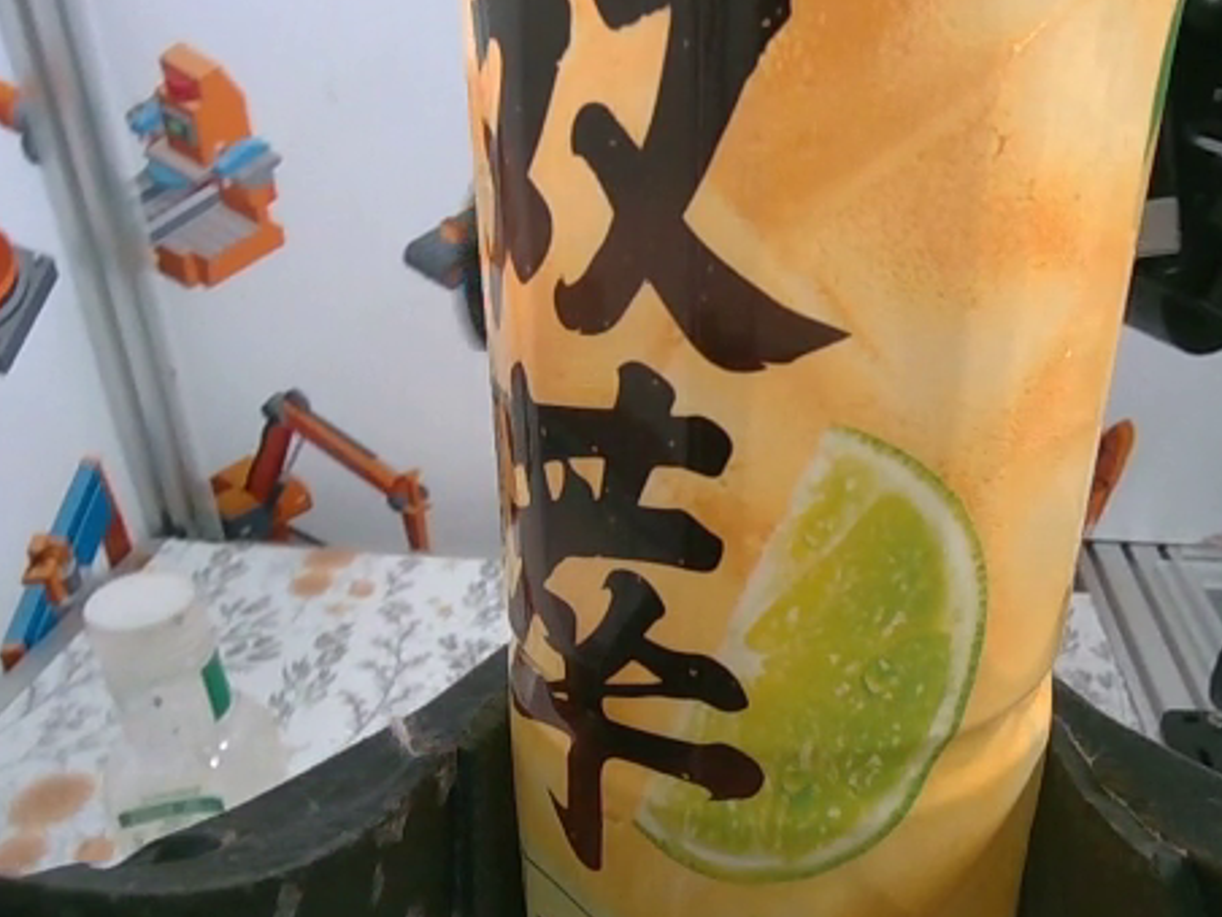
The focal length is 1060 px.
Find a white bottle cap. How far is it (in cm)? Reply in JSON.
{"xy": [150, 623], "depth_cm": 39.1}
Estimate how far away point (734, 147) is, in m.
0.067
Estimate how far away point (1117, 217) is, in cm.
7.7
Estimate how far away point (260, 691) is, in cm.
66.4
